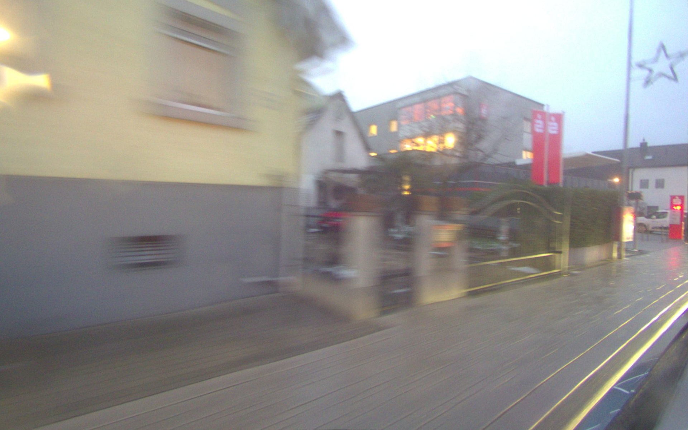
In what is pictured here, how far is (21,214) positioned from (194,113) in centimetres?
202

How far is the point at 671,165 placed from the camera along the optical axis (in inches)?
1440

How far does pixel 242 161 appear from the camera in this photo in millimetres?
5011

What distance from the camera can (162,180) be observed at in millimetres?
4299

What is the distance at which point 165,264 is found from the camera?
438 centimetres

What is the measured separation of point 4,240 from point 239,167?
2560 mm

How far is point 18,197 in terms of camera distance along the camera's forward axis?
3.35 m

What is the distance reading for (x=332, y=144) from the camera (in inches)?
711

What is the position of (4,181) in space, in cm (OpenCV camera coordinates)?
(-310, -27, 330)

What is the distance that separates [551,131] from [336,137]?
41.3 feet

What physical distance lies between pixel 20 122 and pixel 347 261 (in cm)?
663

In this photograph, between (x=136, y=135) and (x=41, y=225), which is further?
(x=136, y=135)

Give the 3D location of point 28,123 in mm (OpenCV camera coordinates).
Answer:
(-3032, -821, 3464)

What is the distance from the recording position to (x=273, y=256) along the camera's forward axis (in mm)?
5317

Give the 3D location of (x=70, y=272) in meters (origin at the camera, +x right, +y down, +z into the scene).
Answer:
(-2.75, 0.61, 3.64)

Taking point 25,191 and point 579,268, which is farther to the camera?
point 579,268

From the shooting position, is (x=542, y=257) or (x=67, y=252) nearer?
(x=67, y=252)

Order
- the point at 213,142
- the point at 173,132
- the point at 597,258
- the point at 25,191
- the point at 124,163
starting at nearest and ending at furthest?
the point at 25,191, the point at 124,163, the point at 173,132, the point at 213,142, the point at 597,258

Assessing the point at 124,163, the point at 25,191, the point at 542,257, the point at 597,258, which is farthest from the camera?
the point at 597,258

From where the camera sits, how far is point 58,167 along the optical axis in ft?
11.9

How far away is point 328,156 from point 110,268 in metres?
14.6

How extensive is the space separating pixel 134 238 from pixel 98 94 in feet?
5.13

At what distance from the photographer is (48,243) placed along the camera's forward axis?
353cm
